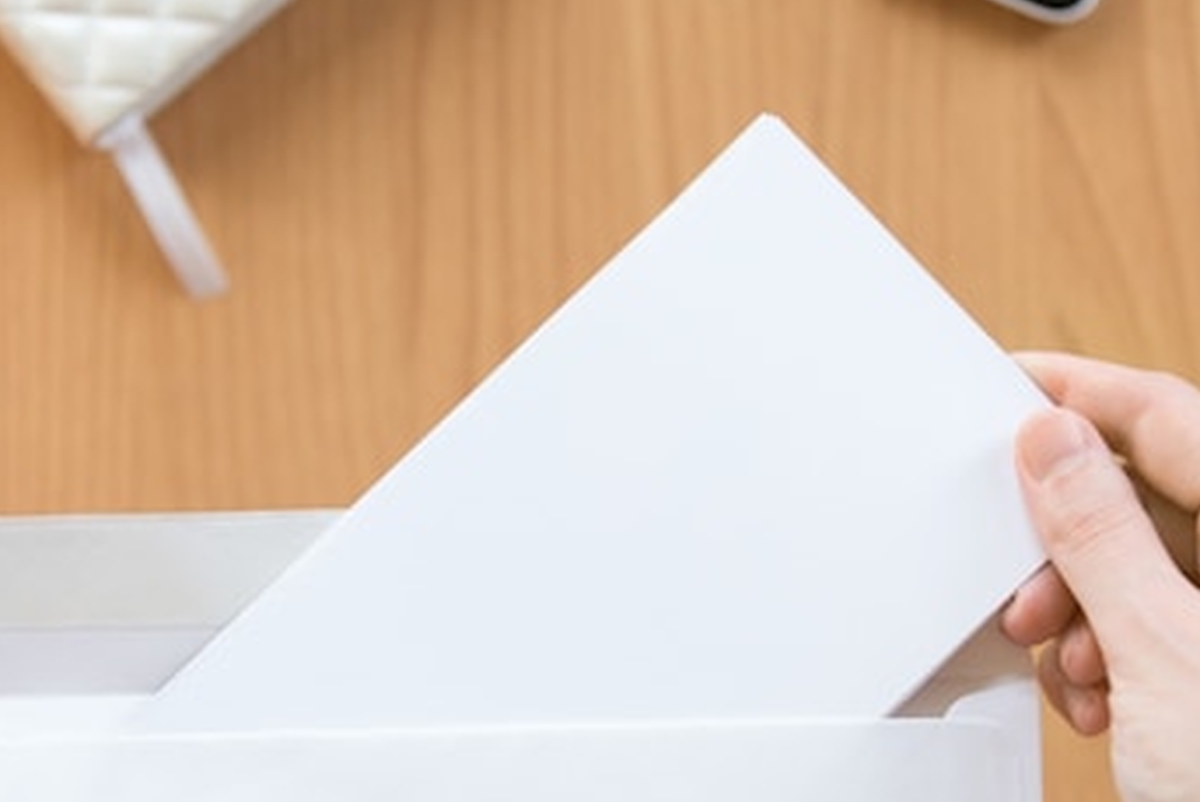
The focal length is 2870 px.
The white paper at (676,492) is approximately 9 cm in width.
